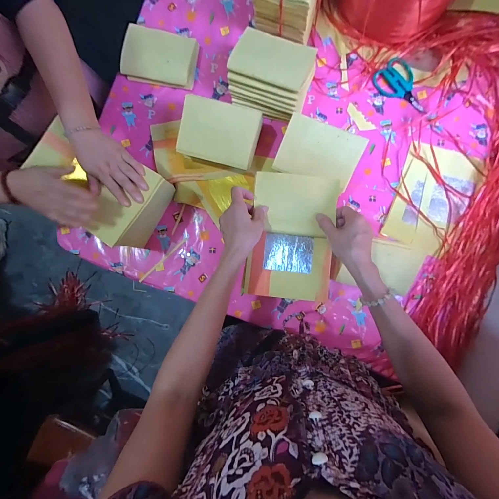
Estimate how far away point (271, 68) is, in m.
0.534
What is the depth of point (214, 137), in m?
0.536
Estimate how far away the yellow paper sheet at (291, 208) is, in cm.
49.7
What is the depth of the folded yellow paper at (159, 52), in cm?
61.7
